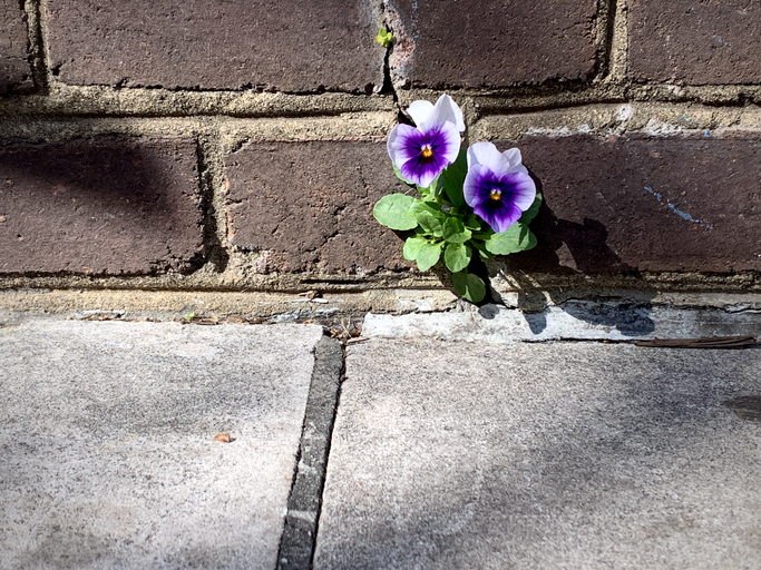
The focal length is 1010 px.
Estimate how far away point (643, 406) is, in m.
0.530
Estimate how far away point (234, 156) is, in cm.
60.5
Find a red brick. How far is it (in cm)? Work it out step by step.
Pixel: (313, 206)
Edges: (228, 182), (400, 239)
Span in the image = sqrt((400 - 228)**2 + (239 - 182)**2) = 181 px
Physical span ~ 11.0 cm
Distance from the camera = focal length * physical span / span in the image = 1010 * 11.0 / 181 = 61.4 cm
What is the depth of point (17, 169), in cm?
61.1
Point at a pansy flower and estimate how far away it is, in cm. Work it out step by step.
Pixel: (427, 140)
Edges: (405, 178), (451, 98)
Span in the image = sqrt((451 - 405)**2 + (178 - 98)**2) = 92 px
Physical span ~ 5.3 cm
Distance from the camera = focal length * physical span / span in the image = 1010 * 5.3 / 92 = 58.2 cm
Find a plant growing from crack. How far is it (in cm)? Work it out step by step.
Pixel: (457, 197)
Edges: (412, 104), (484, 295)
Span in the image = sqrt((484 - 412)**2 + (295 - 104)**2) = 204 px
Physical span ~ 11.7 cm
Distance from the camera = focal length * physical span / span in the image = 1010 * 11.7 / 204 = 57.9 cm
